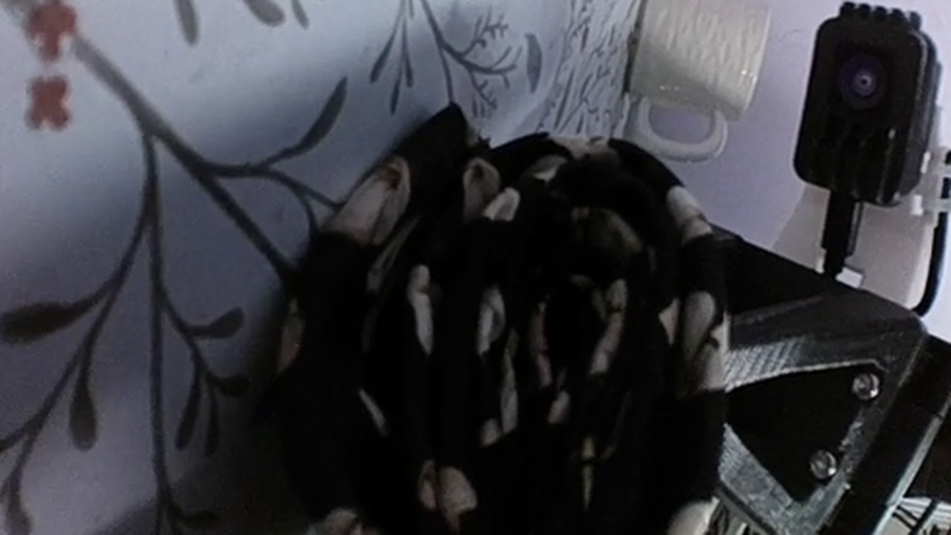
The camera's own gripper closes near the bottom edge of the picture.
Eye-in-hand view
my fingertips and the fist-sized coil at (504, 380), less than 6 cm apart?
A: No
B: Yes
B
